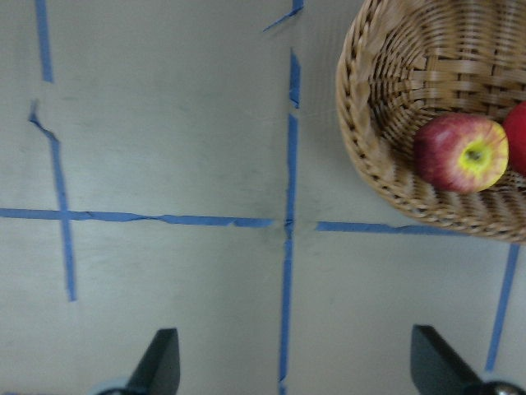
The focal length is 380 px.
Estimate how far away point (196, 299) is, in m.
0.42
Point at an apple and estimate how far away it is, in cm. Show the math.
Location: (459, 148)
Edge pixels: (461, 113), (461, 192)
Apparent size = 192 - 113 = 79 px
Physical size: about 6.7 cm
Depth = focal length * physical size / apparent size = 380 * 6.7 / 79 = 32.2 cm
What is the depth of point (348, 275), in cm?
40.8
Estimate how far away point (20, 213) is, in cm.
39.9
